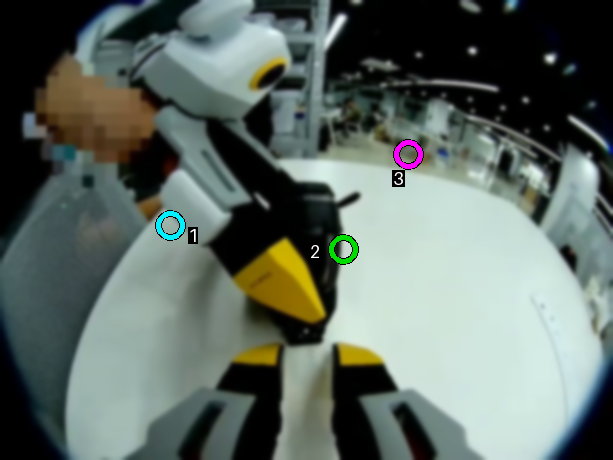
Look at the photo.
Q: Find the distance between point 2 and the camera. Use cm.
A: 21.9 cm
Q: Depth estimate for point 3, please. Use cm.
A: 379.3 cm
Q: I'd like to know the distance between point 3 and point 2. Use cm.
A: 461.2 cm
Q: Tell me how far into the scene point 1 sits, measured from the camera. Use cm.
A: 23.8 cm
